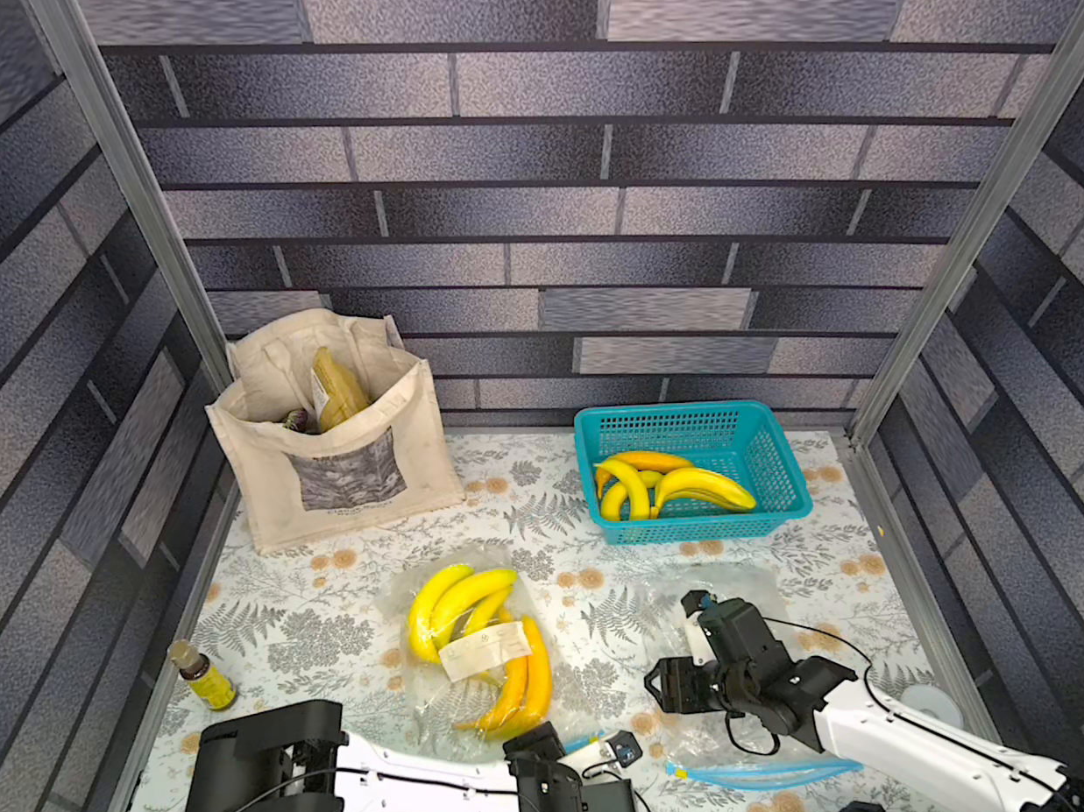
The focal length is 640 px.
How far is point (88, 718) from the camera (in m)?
0.809
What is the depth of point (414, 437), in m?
0.997
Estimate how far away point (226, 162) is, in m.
0.881
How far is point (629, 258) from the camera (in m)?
1.006
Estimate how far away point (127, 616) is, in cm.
88.7
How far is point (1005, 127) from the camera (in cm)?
84.9
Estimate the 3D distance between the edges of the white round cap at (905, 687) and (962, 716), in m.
0.073
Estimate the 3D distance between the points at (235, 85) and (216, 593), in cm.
72.4
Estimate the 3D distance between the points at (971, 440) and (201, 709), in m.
1.196
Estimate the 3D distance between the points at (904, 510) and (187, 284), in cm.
126.6
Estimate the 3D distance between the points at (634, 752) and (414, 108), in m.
0.849
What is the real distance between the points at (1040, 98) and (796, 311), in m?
0.387
